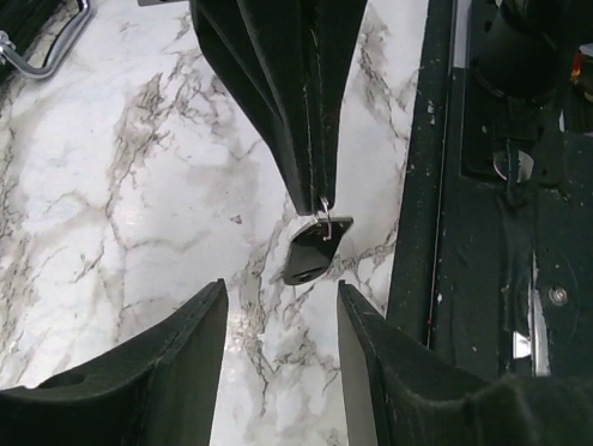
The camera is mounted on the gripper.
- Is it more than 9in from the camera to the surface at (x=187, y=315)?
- No.
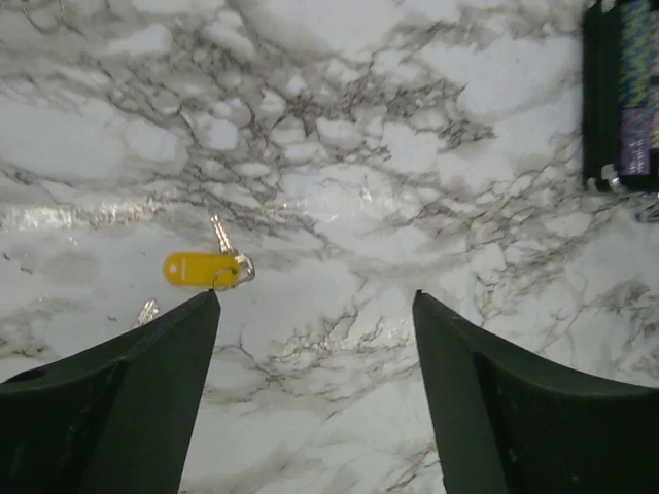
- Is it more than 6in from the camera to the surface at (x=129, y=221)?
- Yes.
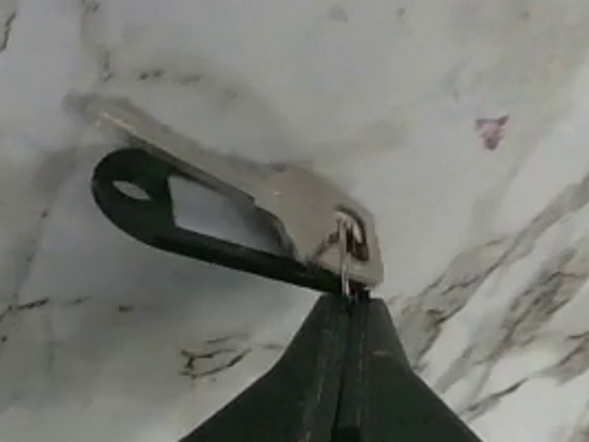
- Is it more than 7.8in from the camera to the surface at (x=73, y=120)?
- No.
